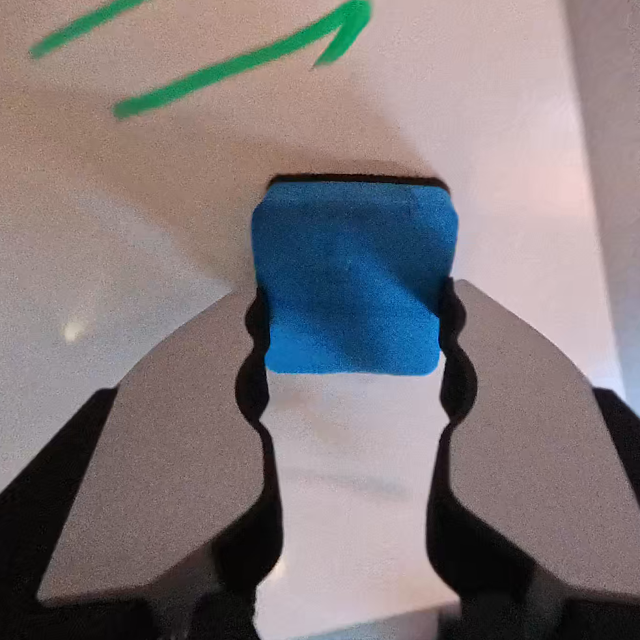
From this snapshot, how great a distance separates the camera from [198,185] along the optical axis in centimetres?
14.2

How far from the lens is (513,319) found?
109mm

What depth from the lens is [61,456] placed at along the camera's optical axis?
8.2cm

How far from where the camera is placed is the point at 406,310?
134 millimetres

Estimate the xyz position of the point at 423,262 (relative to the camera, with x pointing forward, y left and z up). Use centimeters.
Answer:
(12.7, -2.6, 1.4)

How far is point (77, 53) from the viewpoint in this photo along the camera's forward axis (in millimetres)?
127

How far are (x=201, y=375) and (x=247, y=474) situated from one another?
2.6cm

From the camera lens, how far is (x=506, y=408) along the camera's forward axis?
0.281ft

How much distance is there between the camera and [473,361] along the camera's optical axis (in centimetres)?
9.7

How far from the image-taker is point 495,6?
0.115 m

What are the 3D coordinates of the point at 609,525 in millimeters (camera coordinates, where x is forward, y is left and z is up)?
(66, -38, -27)

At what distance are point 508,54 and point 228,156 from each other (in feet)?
0.237

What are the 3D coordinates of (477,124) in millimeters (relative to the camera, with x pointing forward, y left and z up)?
(129, -40, 49)

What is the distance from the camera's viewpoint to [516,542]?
65mm
